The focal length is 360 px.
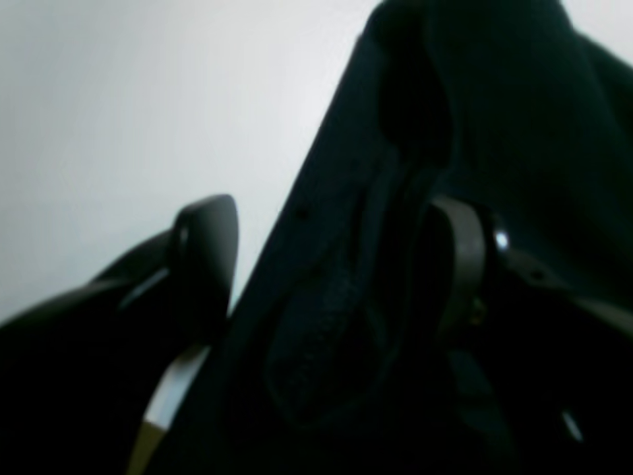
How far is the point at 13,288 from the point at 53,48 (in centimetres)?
8.3

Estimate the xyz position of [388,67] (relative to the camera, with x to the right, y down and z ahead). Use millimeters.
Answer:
(24, -57, 121)

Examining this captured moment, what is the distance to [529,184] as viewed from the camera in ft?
0.402

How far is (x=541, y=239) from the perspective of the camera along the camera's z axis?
0.122m

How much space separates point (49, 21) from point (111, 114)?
4.1cm

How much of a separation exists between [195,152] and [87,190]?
37 mm

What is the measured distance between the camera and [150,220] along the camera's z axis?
12.0 cm

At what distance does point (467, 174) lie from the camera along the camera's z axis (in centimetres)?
12.3

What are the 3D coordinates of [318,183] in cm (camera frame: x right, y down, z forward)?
(0.1, -1.7, 11.5)

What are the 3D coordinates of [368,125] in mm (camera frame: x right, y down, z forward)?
(17, -37, 119)

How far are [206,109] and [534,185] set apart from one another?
0.384 feet

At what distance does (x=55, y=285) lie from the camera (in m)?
0.116

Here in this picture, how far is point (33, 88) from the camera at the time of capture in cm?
12.4

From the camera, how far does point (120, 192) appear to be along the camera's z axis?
121 millimetres

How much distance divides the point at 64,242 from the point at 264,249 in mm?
67

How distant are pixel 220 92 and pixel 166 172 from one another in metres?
0.034

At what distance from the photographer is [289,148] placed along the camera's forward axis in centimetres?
12.4

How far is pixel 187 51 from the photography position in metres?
0.128
